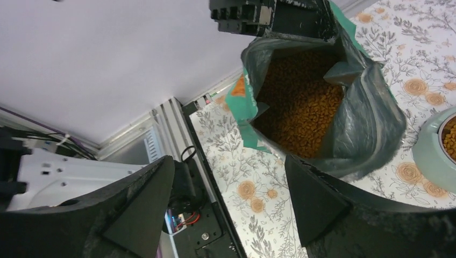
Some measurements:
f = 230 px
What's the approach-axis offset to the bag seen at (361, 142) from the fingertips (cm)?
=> The bag seen at (361, 142): 3.5 cm.
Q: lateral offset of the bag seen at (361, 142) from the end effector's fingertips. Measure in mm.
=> Something like 110 mm to the right.
